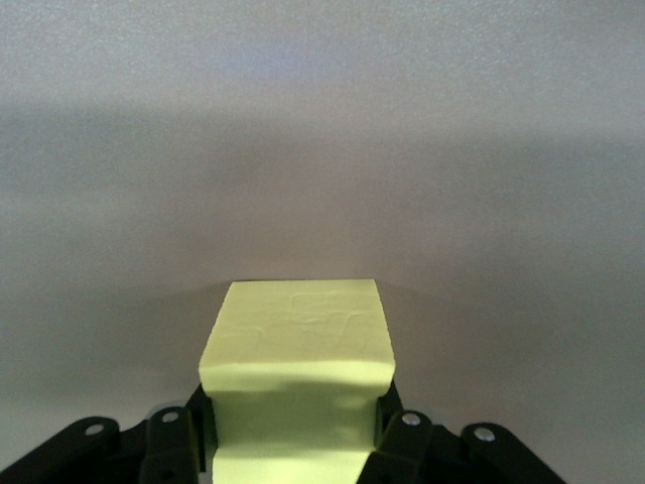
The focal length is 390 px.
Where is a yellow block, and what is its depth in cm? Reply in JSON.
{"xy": [296, 365], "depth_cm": 12.2}
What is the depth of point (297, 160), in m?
0.15
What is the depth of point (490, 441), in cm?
10.3
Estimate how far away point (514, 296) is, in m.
0.18
